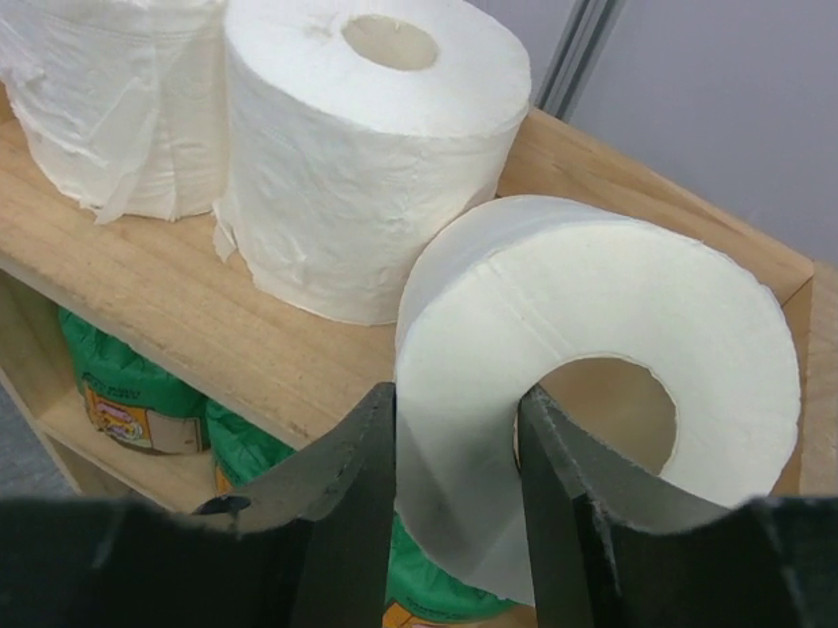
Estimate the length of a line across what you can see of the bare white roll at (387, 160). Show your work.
True size ~ 9.8 cm
Opposite edges: (233, 152), (502, 167)
Apparent size = sqrt((502 - 233)**2 + (167 - 152)**2) = 269 px
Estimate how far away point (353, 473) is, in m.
0.087
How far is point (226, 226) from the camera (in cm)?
25.4
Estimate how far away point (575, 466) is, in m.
0.090
